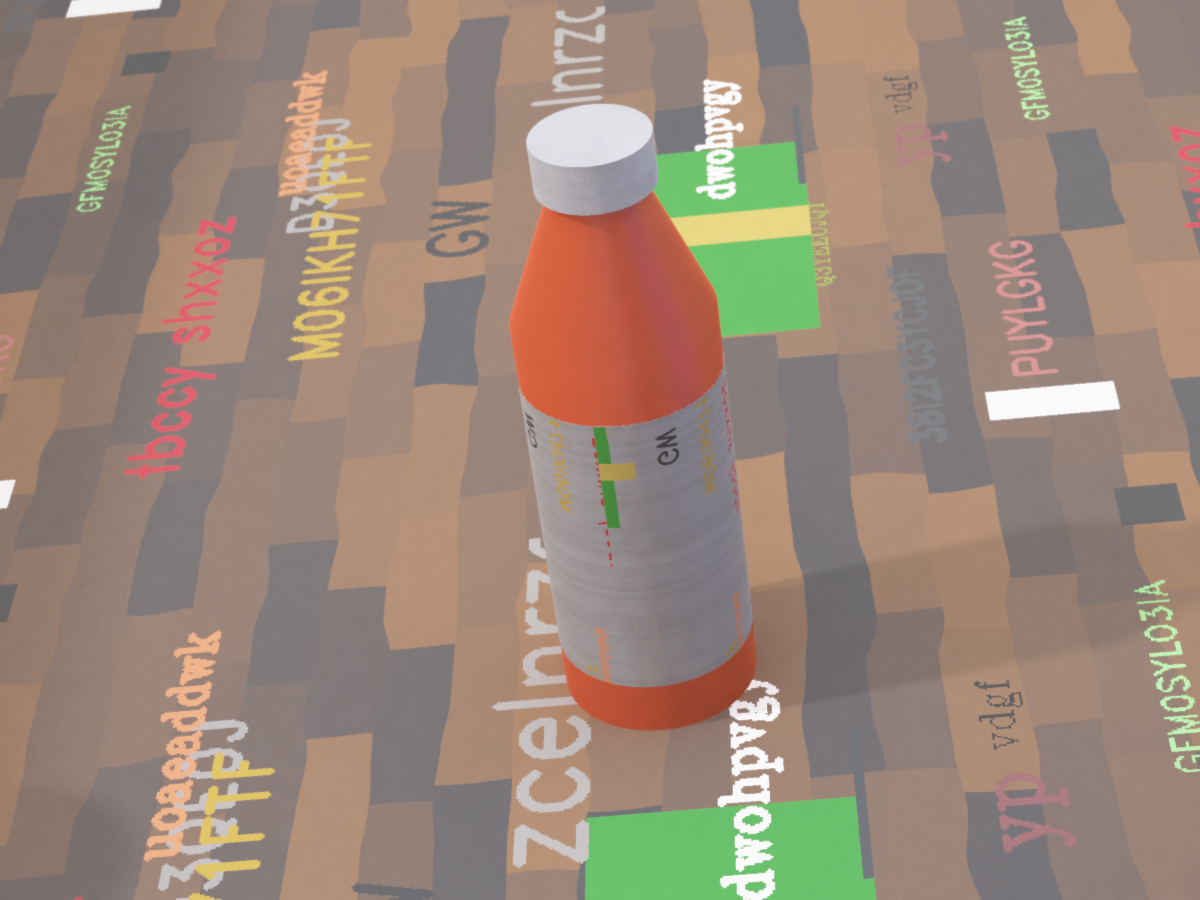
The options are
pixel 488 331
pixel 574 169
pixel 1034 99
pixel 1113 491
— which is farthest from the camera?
pixel 1034 99

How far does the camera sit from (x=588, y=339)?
26.49 inches

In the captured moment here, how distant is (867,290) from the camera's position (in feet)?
2.95

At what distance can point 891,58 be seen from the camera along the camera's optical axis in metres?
1.02

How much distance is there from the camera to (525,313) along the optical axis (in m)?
0.68

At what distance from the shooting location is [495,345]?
2.951 ft

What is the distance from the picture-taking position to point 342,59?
107.5cm

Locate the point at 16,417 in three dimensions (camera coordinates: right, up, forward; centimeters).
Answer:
(-18.5, 1.0, 89.8)

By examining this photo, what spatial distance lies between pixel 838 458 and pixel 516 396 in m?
0.11

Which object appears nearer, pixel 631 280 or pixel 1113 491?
pixel 631 280

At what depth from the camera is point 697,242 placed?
0.94m

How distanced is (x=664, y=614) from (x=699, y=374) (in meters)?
0.07

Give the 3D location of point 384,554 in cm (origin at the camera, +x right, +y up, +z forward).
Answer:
(-6.2, -3.0, 81.6)

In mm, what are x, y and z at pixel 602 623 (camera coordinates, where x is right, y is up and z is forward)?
(1, -44, 722)

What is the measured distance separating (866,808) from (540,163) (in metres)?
0.18

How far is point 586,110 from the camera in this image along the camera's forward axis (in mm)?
676

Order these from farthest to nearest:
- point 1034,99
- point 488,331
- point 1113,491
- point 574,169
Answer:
point 1034,99 → point 488,331 → point 1113,491 → point 574,169

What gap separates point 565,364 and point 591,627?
0.270 feet

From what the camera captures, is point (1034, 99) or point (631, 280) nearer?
point (631, 280)

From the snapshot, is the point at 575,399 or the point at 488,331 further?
the point at 488,331

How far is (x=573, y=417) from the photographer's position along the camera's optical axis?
0.69 metres

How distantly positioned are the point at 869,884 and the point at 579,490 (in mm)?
119

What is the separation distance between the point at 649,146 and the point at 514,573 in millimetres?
179
